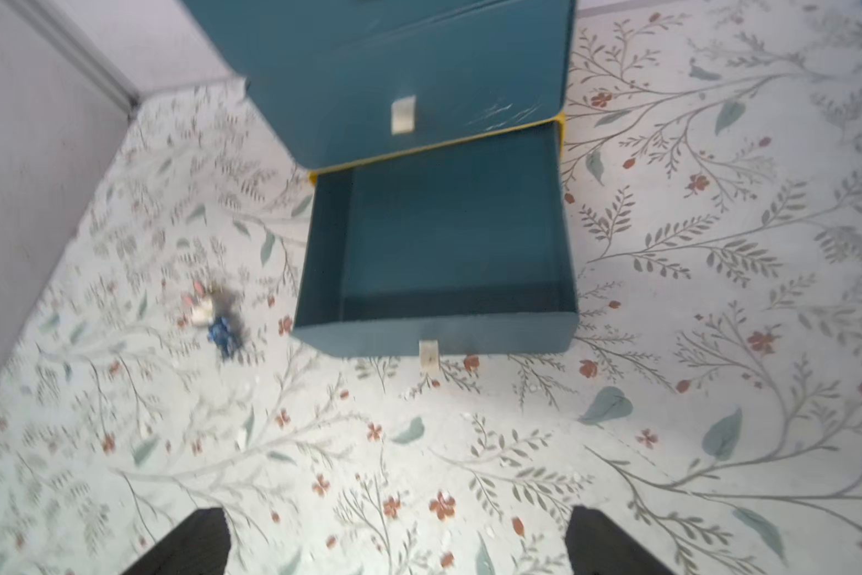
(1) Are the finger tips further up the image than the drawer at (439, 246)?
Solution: no
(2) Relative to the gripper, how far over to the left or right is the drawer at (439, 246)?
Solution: right 3.5 cm
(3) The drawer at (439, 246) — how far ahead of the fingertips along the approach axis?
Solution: 25.5 cm
